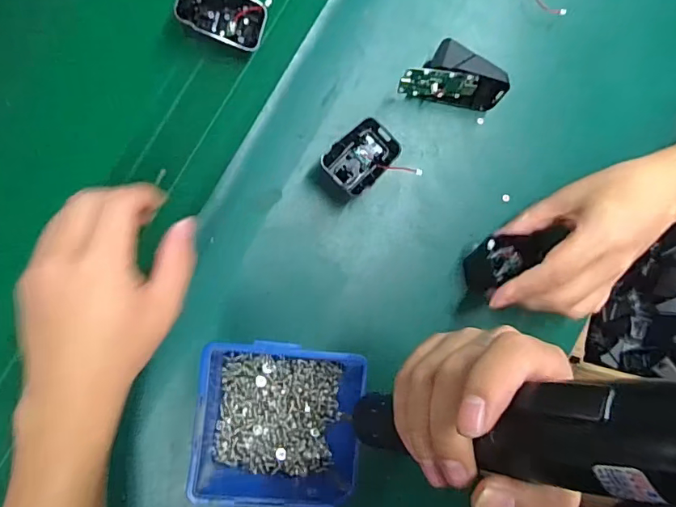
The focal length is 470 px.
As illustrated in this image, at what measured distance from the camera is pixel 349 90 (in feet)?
1.39

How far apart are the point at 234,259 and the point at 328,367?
0.12 meters

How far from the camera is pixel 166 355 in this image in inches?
14.93

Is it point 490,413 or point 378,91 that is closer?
point 490,413

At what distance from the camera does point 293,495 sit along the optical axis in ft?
1.17

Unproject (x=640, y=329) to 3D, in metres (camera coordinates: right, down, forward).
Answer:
(0.556, 0.141, 0.895)

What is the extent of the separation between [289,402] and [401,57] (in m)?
0.31

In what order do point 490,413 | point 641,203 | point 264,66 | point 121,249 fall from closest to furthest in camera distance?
1. point 490,413
2. point 121,249
3. point 641,203
4. point 264,66

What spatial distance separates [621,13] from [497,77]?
177 millimetres

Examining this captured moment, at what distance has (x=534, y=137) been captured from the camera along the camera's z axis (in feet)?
1.48

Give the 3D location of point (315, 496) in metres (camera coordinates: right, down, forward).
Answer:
(-0.017, 0.188, 0.362)

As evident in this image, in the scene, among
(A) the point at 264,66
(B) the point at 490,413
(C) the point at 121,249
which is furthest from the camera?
(A) the point at 264,66

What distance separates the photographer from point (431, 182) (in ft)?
1.41

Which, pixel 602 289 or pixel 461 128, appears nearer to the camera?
pixel 602 289

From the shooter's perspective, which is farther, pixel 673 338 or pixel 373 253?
pixel 673 338

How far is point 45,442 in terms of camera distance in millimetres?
252

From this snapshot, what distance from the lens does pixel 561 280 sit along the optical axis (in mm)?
352

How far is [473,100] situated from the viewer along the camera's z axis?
0.43 m

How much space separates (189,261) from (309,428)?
171 mm

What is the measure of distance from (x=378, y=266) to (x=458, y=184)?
0.10 meters

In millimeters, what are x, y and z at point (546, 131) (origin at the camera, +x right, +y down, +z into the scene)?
(194, -114, 454)

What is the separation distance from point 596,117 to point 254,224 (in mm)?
339

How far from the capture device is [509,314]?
433 mm
